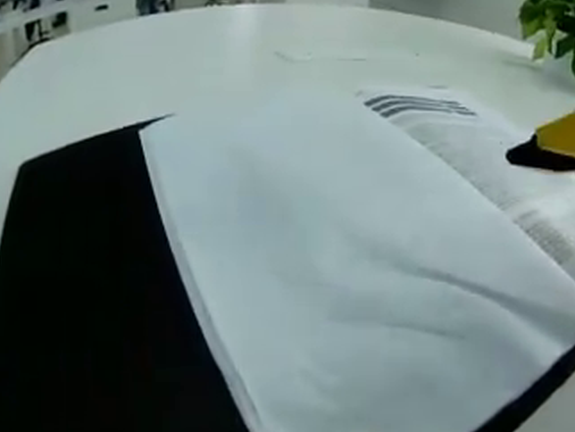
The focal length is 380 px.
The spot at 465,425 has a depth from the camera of 113 mm.
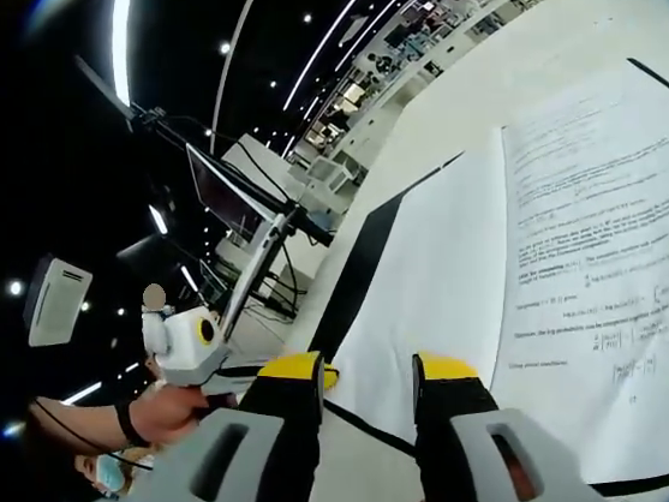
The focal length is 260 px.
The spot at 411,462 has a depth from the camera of 111 mm.
